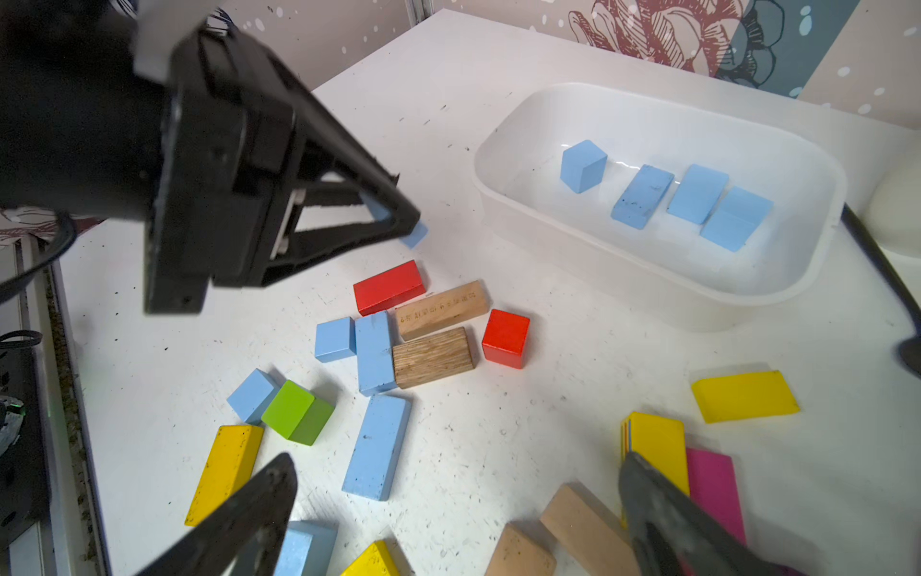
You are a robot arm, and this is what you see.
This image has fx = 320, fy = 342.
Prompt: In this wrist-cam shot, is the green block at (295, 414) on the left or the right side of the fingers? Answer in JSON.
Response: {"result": "left"}

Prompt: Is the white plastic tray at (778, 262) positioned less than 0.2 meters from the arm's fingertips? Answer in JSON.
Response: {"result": false}

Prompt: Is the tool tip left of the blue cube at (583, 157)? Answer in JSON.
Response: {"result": true}

